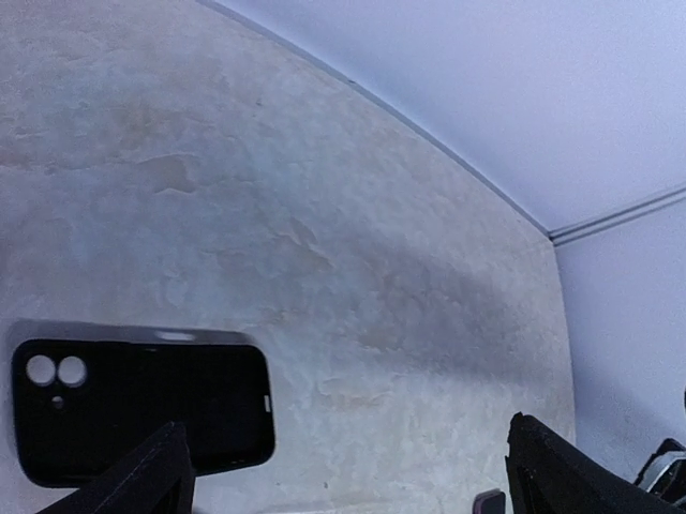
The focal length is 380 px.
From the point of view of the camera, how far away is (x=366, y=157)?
375 millimetres

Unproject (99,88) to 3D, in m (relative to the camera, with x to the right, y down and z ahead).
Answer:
(-0.168, -0.117, 0.204)

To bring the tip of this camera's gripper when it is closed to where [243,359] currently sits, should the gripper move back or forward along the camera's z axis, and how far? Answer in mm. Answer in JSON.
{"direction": "forward", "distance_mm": 129}

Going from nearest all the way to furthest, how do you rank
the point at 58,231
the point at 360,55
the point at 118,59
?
the point at 58,231 < the point at 118,59 < the point at 360,55

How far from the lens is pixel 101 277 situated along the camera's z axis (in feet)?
0.600

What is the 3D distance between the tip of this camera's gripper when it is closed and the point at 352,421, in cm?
19.1

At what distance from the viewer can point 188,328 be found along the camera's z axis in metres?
0.211

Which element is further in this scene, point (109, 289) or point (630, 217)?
point (630, 217)

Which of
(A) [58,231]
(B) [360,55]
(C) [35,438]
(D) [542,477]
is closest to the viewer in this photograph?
(D) [542,477]

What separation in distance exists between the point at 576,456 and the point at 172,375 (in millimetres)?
197

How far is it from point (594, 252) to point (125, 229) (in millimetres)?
907

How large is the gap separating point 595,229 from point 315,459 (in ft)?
2.700

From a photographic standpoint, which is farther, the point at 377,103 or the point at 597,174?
the point at 597,174

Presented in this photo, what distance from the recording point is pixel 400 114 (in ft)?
1.607

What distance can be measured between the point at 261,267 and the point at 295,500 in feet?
0.538

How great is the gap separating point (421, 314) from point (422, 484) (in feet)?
0.542

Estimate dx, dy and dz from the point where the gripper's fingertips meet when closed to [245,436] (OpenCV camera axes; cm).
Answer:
(-6.1, 5.8, 11.4)

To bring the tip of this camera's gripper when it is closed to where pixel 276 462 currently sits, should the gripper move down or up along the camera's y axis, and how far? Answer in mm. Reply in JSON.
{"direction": "down", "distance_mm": 82}

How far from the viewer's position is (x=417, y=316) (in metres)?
0.358

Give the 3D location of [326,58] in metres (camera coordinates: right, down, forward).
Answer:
(-0.021, -0.236, 0.406)

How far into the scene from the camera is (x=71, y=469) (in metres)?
0.136

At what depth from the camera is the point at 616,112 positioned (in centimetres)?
44.4

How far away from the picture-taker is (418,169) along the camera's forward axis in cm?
44.0

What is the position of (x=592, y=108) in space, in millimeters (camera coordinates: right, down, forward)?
(366, -220, 446)

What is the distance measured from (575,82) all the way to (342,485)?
53.5 centimetres

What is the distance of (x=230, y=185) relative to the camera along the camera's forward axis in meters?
0.260

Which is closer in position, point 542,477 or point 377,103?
point 542,477
